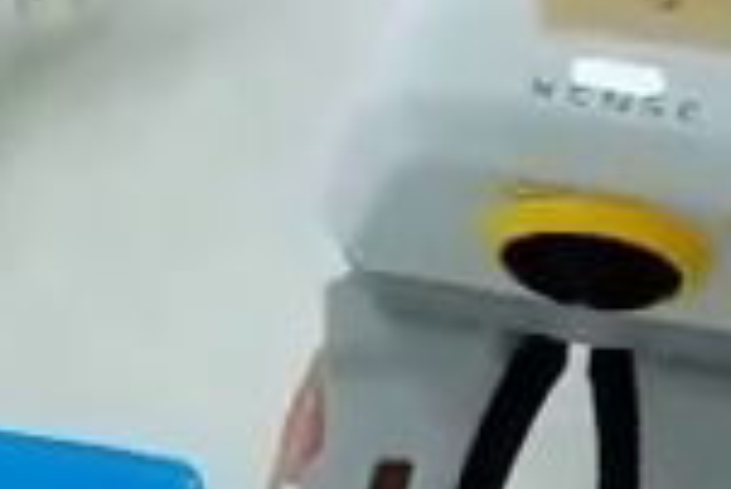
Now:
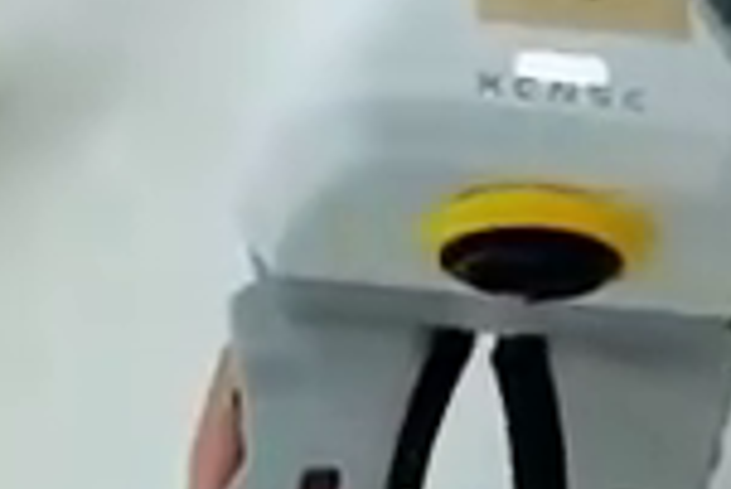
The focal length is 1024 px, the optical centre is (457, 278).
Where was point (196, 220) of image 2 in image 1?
[274, 166]
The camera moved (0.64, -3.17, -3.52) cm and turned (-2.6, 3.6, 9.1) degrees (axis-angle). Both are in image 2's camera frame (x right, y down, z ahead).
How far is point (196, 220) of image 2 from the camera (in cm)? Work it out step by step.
Same point in image 1: (274, 166)
Lens distortion: small
With the camera's turn undone = (274, 166) rotated by (2.6, -3.6, -9.1) degrees = (186, 153)
Shift in y = 153 − 220 = -67 px
Pixels from centre = 153 − 278 = -125 px
Depth = (focal length × move down − pixels from centre × move ahead) / shift = (1024 × (-3.17) − (-125) × (-3.52)) / (-67) = (-3246.08 − 440) / (-67) = -3686.08 / (-67) = 55.0 cm
